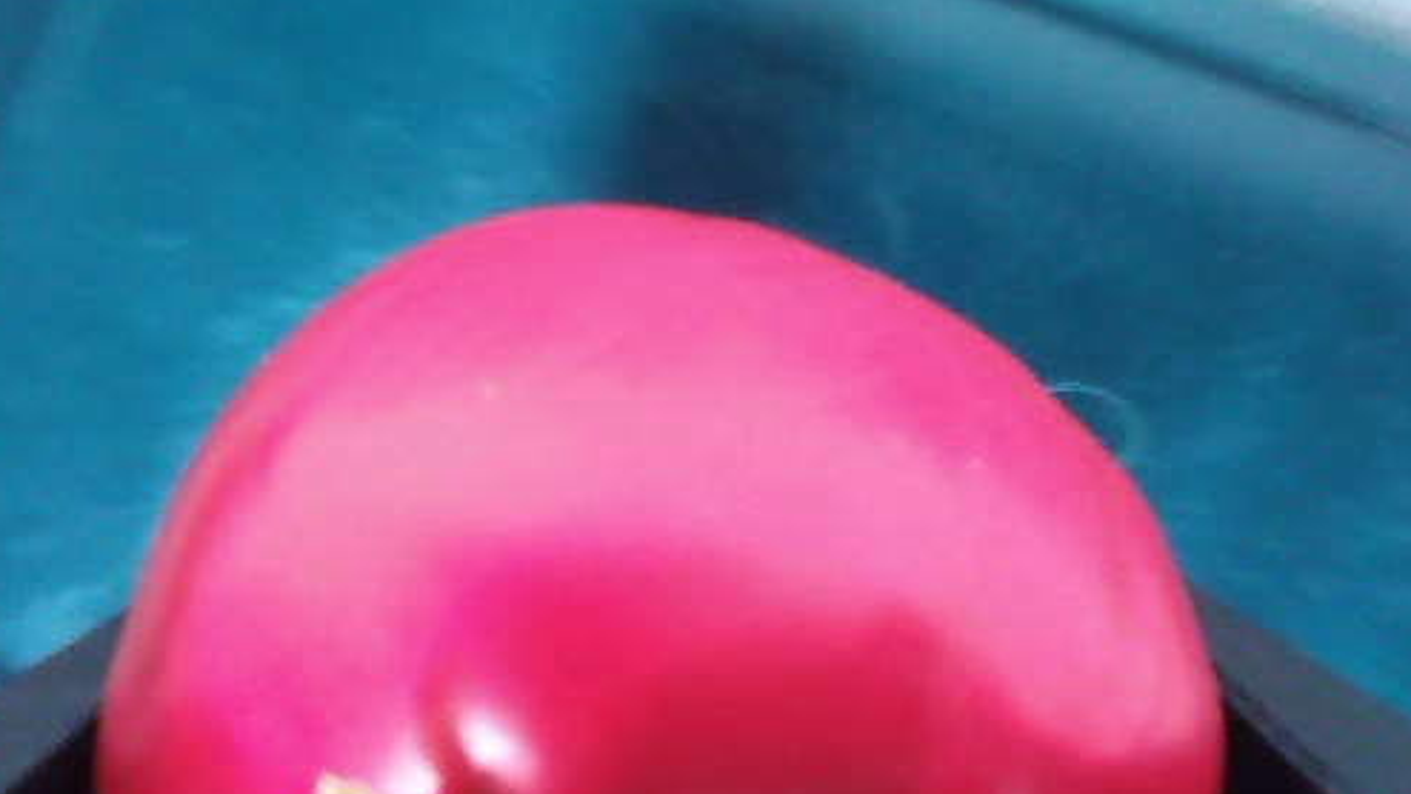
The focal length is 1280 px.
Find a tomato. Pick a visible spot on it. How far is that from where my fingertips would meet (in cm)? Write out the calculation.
Where the fingertips would meet: pixel (678, 567), depth ≈ 12.3 cm
Tomato: pixel (629, 535), depth ≈ 7.0 cm
Forward = object depth − fingertip depth = 7.0 − 12.3 = -5.3 cm
Right of the fingertips ≈ -0.3 cm
Down from the fingertips ≈ -1.5 cm
Total distance = √(forward² + right² + down²) = √((-5.3)² + (-0.3)² + (-1.5)²) = 5.5 cm
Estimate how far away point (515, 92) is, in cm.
18.0
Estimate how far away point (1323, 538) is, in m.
0.171
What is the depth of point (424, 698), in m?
0.068
